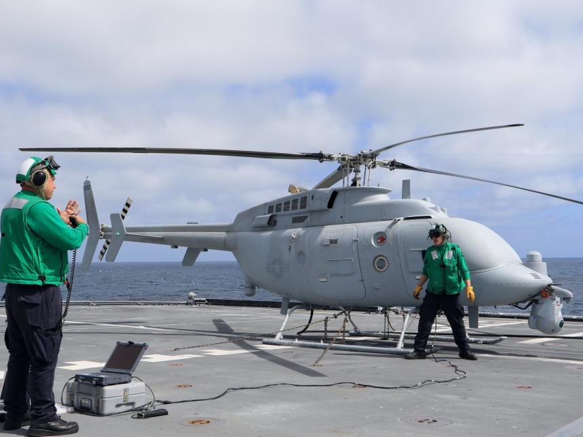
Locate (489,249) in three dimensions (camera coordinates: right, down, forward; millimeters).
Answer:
(3553, 560, 10747)

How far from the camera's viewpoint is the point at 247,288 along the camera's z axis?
49.1ft

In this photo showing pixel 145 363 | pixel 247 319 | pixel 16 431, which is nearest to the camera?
pixel 16 431

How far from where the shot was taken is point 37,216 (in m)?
5.16

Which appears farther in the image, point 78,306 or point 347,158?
point 78,306

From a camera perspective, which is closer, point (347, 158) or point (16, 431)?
point (16, 431)

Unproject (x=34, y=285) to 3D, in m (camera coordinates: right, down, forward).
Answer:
(-2.23, 0.58, 5.12)

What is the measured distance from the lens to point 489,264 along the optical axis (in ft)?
34.8

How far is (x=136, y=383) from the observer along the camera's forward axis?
19.8 feet

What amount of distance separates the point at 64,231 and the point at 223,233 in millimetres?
9723

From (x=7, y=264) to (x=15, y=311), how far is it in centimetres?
42

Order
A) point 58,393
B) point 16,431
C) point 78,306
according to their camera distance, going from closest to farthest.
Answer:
point 16,431
point 58,393
point 78,306

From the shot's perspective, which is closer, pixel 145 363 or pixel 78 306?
pixel 145 363

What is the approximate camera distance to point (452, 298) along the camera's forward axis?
10.2 m

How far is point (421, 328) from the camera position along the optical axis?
33.5 feet

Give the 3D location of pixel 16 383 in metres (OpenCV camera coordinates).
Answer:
(-2.44, 1.46, 5.23)

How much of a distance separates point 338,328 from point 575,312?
36.1 m

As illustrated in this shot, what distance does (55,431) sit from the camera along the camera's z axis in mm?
4964

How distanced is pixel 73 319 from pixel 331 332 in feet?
27.6

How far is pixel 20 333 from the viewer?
523 centimetres

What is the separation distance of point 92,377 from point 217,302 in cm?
2224

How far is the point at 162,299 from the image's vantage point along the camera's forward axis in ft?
240

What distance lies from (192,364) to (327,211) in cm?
480
